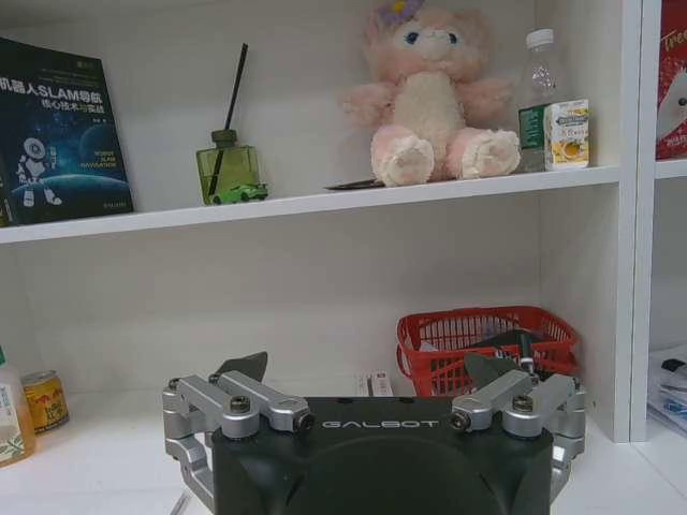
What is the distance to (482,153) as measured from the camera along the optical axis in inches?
19.77

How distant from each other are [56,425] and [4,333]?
197mm

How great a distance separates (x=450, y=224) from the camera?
0.709m

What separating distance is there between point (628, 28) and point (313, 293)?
21.82 inches

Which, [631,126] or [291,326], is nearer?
[631,126]

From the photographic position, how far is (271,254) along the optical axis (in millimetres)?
740

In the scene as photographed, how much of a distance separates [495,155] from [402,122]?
0.137 meters

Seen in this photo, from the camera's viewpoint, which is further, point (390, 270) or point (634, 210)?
point (390, 270)

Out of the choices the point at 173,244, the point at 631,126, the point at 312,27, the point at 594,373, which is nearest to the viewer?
the point at 631,126

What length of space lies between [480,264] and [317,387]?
1.164 feet

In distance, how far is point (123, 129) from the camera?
0.712 meters

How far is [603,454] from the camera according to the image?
506 mm

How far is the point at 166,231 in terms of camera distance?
2.192 feet

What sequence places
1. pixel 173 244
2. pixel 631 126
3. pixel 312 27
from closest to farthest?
pixel 631 126 → pixel 312 27 → pixel 173 244

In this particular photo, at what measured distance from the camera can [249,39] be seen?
0.672m

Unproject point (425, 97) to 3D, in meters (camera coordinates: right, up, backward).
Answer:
(0.108, 0.225, -0.568)

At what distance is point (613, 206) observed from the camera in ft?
1.571

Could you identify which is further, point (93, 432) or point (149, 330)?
point (149, 330)

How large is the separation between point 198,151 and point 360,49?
0.305 m

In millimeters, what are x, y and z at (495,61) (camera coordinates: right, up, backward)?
(232, 314, -652)

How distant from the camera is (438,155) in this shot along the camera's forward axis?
0.559 m

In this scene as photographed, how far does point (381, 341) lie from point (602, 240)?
1.275ft

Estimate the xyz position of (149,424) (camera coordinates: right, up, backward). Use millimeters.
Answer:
(-317, -260, -680)
